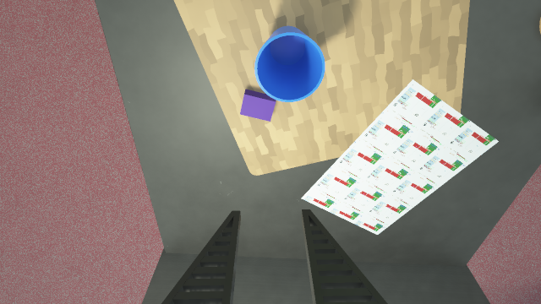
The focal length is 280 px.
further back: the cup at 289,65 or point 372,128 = point 372,128
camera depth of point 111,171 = 158 cm
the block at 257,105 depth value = 44 cm
